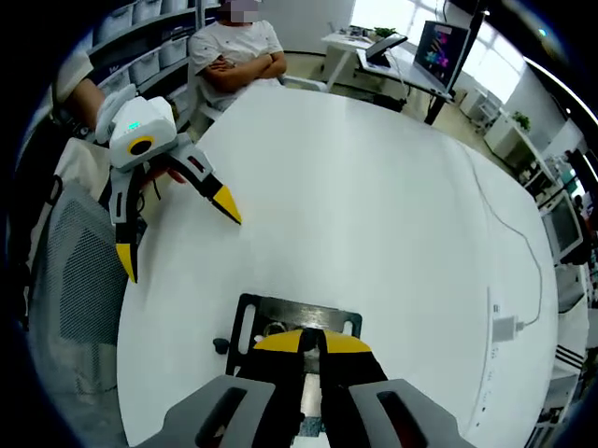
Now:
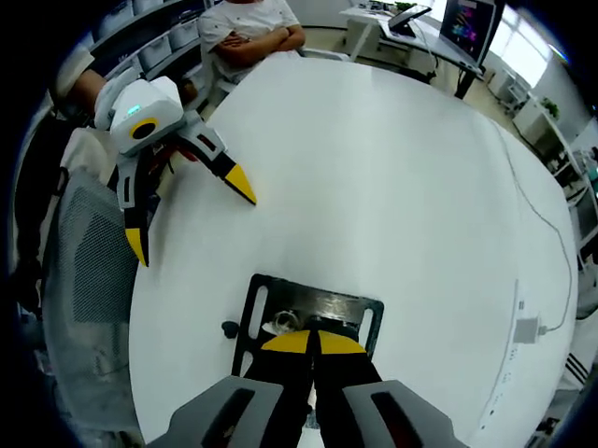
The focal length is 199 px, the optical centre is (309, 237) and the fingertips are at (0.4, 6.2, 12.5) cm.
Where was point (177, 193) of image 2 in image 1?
[164, 215]
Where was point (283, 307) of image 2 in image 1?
[272, 319]
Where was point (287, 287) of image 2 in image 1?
[273, 303]
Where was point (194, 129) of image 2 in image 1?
[185, 150]
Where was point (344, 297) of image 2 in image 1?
[326, 309]
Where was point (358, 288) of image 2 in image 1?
[338, 302]
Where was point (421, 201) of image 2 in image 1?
[393, 221]
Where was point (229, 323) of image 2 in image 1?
[220, 340]
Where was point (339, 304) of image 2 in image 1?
[322, 315]
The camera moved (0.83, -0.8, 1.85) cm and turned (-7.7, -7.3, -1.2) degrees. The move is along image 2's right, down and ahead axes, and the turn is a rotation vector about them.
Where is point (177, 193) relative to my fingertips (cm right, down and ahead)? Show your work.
Match in image 1: (164, 215)
Lens distortion: too large to triangulate
Depth ≈ 23.1 cm
Right of the camera ≈ -18.6 cm
Down from the camera ≈ -6.3 cm
Offset = (right, down, depth) - fingertips = (-18.6, -6.3, 23.1) - (0.4, 6.2, 12.5) = (-19.0, -12.5, 10.6) cm
Would closing now pinch that exact spot? no
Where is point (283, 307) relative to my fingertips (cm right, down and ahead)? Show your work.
Match in image 1: (272, 319)
Lens distortion: too large to triangulate
Depth ≈ 14.8 cm
Right of the camera ≈ -2.0 cm
Down from the camera ≈ 5.5 cm
Offset = (right, down, depth) - fingertips = (-2.0, 5.5, 14.8) - (0.4, 6.2, 12.5) = (-2.4, -0.7, 2.3) cm
Would closing now pinch that exact spot? no
